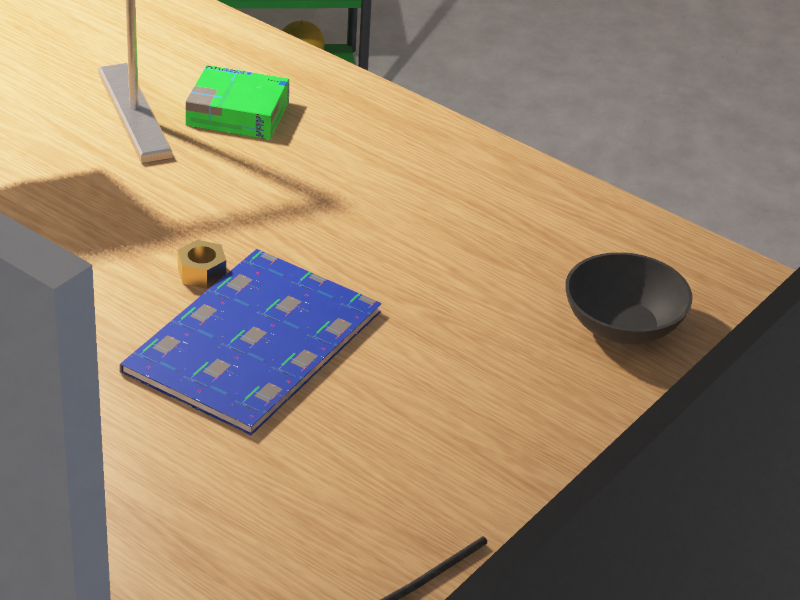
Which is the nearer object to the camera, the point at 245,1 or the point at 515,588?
the point at 515,588

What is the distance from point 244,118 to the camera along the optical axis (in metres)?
1.86

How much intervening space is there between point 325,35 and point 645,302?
2.08 meters

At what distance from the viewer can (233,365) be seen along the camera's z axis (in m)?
1.59

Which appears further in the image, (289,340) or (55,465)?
(289,340)

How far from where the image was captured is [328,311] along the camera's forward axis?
165.3cm

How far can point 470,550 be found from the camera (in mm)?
1449

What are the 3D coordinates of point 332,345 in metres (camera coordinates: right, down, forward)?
(-0.056, 0.038, 1.618)

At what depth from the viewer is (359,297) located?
1670 mm

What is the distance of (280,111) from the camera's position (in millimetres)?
1887

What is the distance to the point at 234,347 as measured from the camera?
1609 millimetres

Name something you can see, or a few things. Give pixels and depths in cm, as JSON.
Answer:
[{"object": "nut", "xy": [201, 263], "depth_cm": 170.8}, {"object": "box", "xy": [237, 102], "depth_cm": 186.3}]

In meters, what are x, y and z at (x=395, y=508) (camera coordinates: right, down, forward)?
(-0.003, 0.158, 1.487)

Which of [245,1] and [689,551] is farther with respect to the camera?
[245,1]

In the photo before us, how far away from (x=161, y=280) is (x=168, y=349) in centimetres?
10.5

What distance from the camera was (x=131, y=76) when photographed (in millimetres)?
1851

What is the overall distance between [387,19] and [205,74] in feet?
6.15

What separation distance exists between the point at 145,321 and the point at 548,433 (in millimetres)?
353
